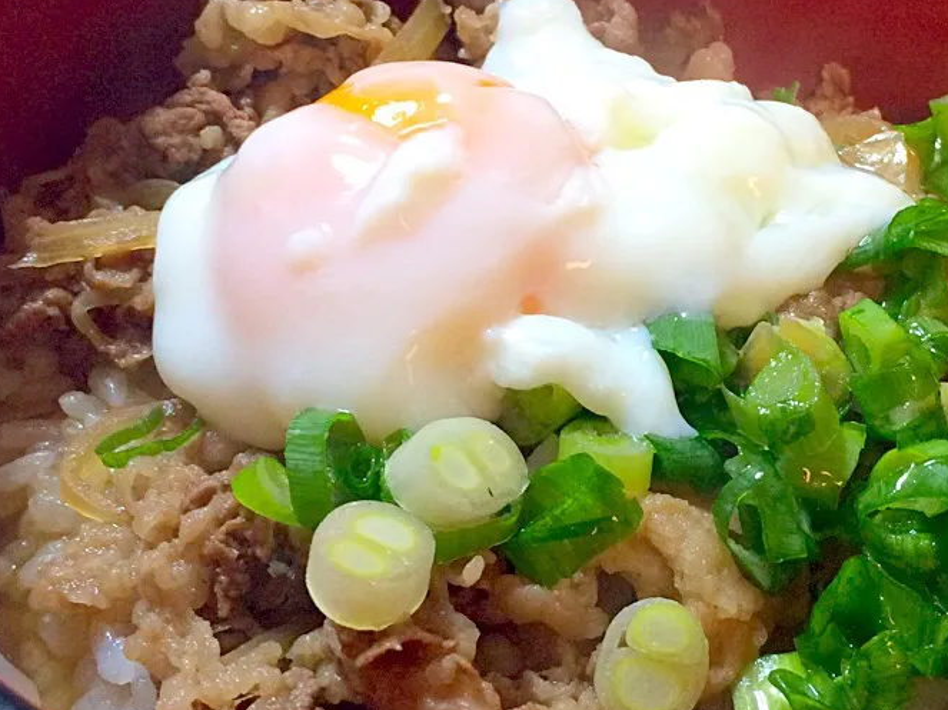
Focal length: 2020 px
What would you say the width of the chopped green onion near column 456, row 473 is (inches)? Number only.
0.4
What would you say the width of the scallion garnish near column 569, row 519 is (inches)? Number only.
0.4
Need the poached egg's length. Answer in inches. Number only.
3.1
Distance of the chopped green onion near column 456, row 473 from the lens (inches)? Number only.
7.6
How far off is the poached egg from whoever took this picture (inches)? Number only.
8.4
